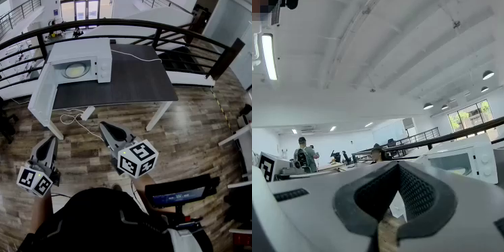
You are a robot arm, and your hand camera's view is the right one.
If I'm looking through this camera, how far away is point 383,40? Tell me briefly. The depth is 2.37 m.
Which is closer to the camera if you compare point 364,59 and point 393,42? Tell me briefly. Point 393,42 is closest.
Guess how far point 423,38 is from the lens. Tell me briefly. It's roughly 2.32 m from the lens.
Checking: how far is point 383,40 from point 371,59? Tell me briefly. Straight line: 0.83 m.
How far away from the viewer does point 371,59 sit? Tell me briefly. 3.09 m, roughly.
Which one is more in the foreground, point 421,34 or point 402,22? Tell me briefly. The nearer one is point 402,22.
